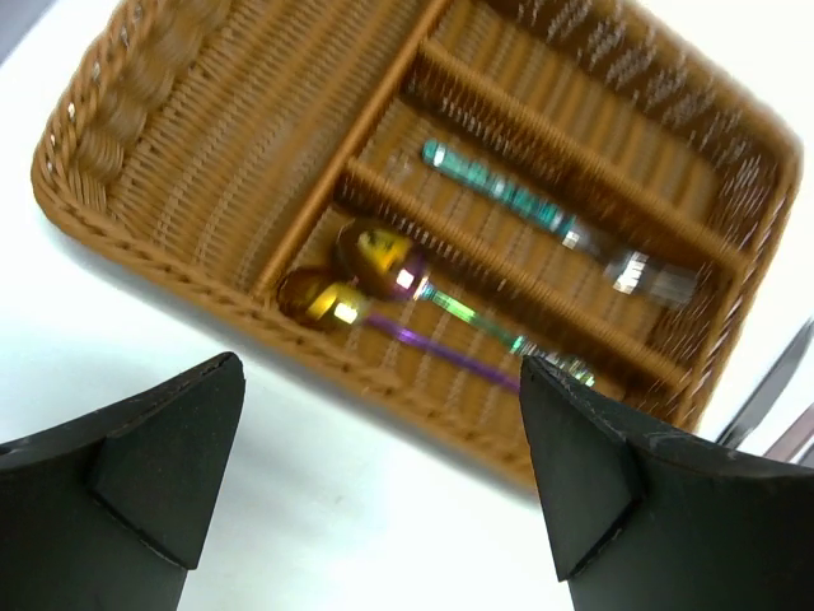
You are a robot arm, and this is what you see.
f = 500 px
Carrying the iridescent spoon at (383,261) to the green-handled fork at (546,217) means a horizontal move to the right in the frame.
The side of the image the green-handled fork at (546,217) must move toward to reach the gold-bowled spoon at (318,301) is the left.
